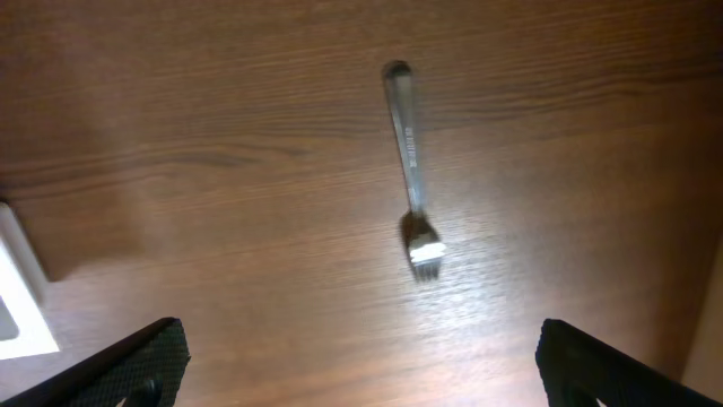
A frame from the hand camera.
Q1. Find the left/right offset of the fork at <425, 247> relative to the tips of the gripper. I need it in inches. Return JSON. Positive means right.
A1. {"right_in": 2.2}

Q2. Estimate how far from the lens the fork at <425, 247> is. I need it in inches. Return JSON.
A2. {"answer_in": 12.4}

